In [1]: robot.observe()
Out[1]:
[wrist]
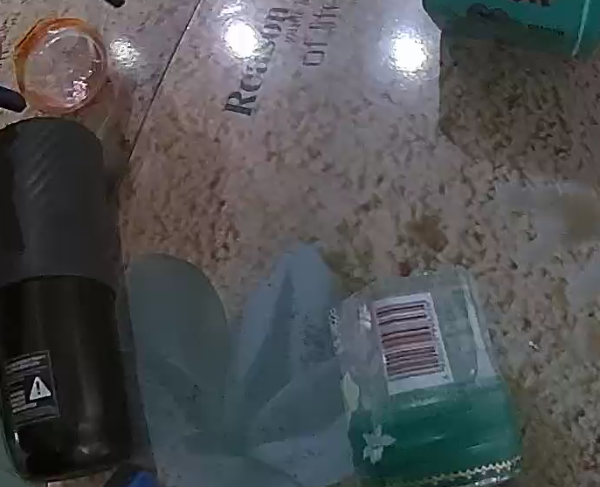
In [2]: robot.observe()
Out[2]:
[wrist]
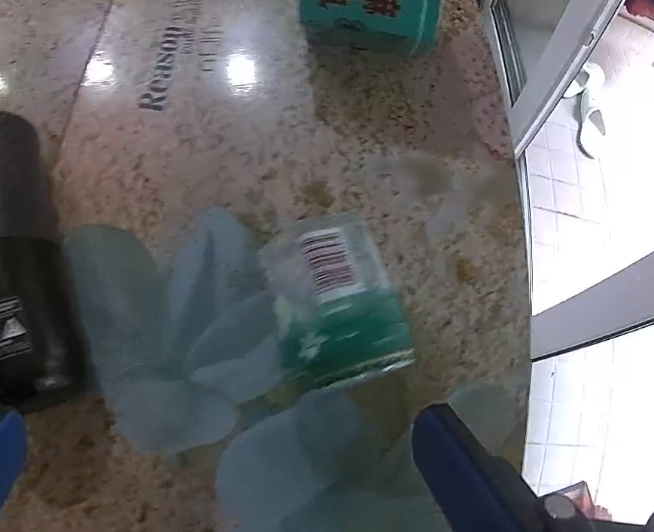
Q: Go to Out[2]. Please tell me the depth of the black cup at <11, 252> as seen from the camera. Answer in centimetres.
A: Looking through the camera, the black cup at <11, 252> is about 19.6 centimeters away.
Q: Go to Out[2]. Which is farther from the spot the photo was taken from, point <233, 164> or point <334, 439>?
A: Out of point <233, 164> and point <334, 439>, the one further from the camera is point <233, 164>.
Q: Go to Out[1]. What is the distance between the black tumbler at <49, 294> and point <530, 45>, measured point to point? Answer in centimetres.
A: The 3D distance between the black tumbler at <49, 294> and point <530, 45> comes to 27.1 centimeters.
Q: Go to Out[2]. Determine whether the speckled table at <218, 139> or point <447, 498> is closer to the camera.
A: In the depth comparison of the speckled table at <218, 139> and point <447, 498>, the closer one is point <447, 498>.
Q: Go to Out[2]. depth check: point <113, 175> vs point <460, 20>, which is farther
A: Looking at point <113, 175> and point <460, 20>, the one further back is point <460, 20>.
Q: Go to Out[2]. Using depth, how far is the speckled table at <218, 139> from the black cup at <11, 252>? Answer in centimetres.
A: As the crow flies, the speckled table at <218, 139> to the black cup at <11, 252> is 15.3 centimeters.
